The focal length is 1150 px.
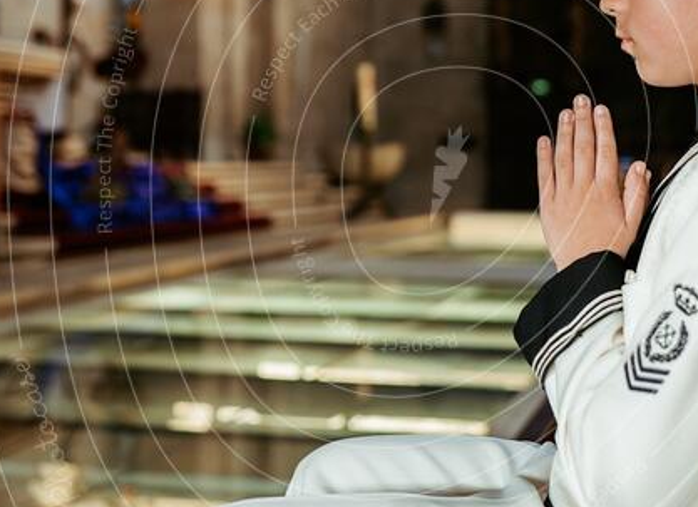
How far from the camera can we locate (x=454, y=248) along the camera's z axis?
596 centimetres

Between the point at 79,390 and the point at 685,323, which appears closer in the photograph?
the point at 685,323

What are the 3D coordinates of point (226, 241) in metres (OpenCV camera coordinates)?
(-0.67, -0.07, 6.43)

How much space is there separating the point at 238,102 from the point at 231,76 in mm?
192

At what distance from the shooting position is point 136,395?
10.7 ft

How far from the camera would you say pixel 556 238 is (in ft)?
2.70

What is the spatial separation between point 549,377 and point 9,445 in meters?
2.21

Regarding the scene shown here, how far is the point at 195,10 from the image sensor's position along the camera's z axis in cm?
662

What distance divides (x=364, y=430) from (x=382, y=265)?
287 cm

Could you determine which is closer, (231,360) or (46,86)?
(231,360)

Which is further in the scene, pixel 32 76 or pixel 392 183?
pixel 392 183

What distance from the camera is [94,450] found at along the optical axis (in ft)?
8.96

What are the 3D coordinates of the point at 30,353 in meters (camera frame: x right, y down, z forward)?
(-1.04, 0.33, 3.91)

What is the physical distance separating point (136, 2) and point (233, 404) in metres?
4.83

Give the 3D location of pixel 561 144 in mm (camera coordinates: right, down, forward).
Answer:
(158, -81, 842)

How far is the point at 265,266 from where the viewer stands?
19.7ft

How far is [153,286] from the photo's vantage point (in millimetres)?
5025

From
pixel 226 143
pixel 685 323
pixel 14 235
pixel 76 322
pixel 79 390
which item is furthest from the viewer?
pixel 226 143

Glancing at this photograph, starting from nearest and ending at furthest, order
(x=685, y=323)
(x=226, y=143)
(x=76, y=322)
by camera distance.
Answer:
(x=685, y=323) < (x=76, y=322) < (x=226, y=143)

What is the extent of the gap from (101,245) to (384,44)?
3.77 metres

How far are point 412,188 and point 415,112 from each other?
82cm

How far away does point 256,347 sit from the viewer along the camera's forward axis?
13.3ft

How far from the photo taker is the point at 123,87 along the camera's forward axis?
297 inches
